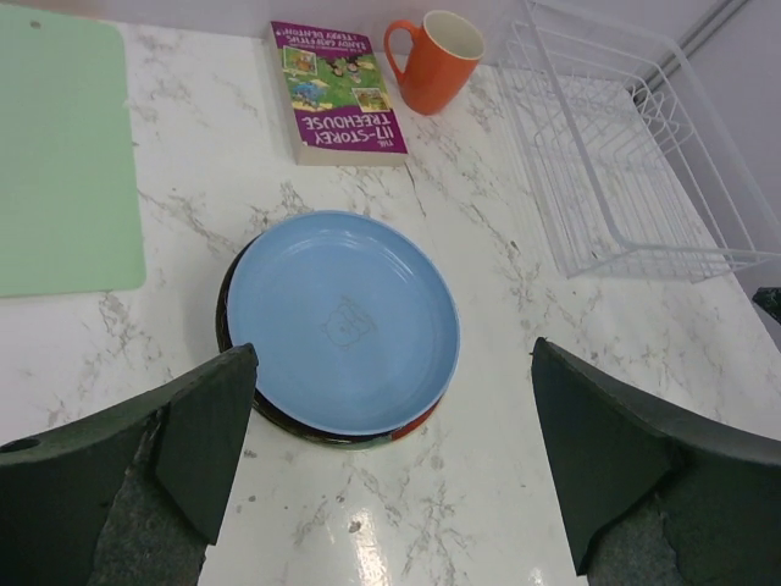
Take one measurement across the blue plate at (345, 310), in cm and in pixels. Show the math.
True span ≈ 19.6 cm
Edges: (287, 219), (401, 425)
Apparent span = √((401 - 287)² + (425 - 219)²) = 235 px
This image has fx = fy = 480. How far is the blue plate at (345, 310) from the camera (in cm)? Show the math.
Depth = focal length · true span / apparent span = 480 · 19.6 / 235 = 40.0 cm
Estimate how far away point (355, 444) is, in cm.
38.4
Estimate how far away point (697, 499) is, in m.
0.066
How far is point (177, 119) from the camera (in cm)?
49.3
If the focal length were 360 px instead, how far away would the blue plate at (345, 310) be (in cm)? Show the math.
Depth = focal length · true span / apparent span = 360 · 19.6 / 235 = 30.0 cm
